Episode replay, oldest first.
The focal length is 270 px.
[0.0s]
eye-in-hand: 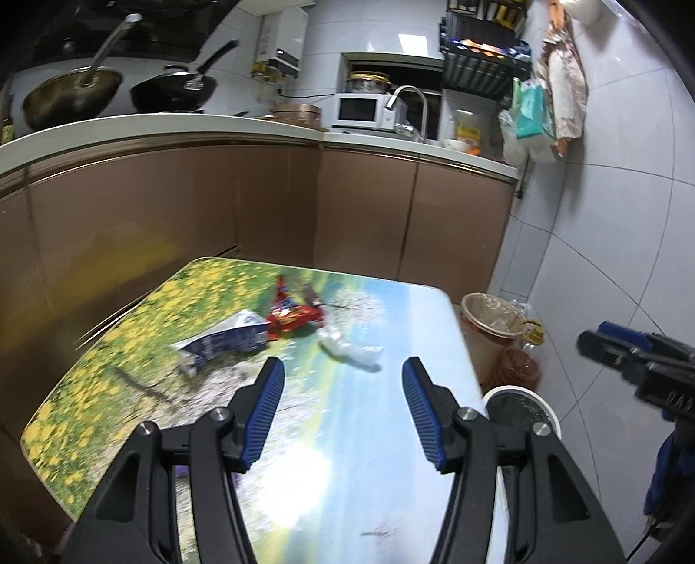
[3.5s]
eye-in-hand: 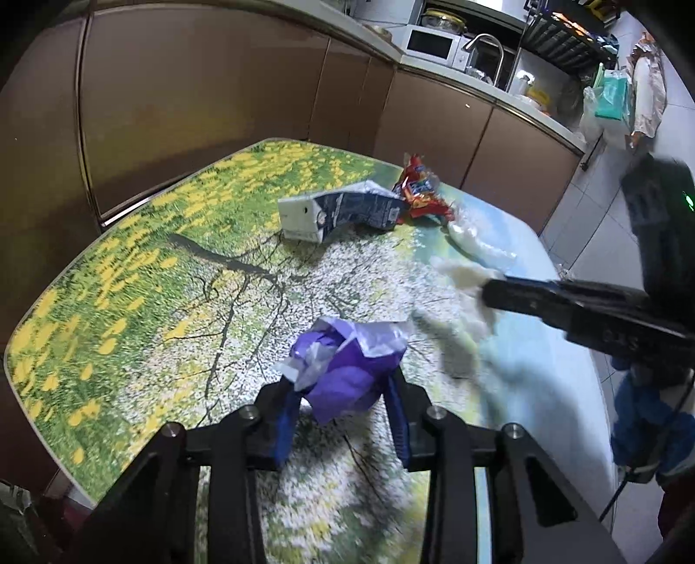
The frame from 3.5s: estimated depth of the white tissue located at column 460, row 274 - 167 millimeters
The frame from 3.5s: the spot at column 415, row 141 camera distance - 1026 millimeters
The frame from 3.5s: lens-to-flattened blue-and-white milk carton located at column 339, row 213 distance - 235 millimeters
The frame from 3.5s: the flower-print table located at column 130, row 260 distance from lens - 181 millimeters
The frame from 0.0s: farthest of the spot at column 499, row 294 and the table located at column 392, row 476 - the spot at column 499, row 294
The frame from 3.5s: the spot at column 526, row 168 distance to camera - 859 millimeters
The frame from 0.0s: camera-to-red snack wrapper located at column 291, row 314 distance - 370 millimeters
